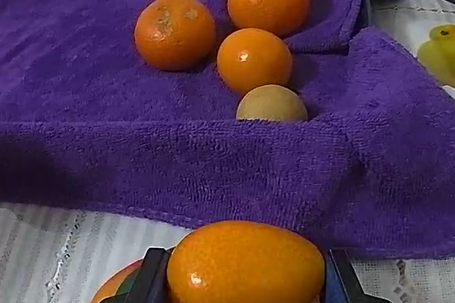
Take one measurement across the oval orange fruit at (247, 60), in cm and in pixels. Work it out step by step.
Actual size ≈ 3.1 cm
Edges: (218, 68), (288, 50)
Apparent size = sqrt((288 - 218)^2 + (68 - 50)^2) = 72 px
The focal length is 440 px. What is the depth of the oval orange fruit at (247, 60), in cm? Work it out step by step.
Distance = focal length * actual size / apparent size = 440 * 3.1 / 72 = 18.9 cm
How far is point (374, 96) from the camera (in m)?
0.132
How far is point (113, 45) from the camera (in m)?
0.247
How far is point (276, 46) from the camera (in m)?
0.178
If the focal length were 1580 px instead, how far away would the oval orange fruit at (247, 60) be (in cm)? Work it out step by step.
Distance = focal length * actual size / apparent size = 1580 * 3.1 / 72 = 68.0 cm
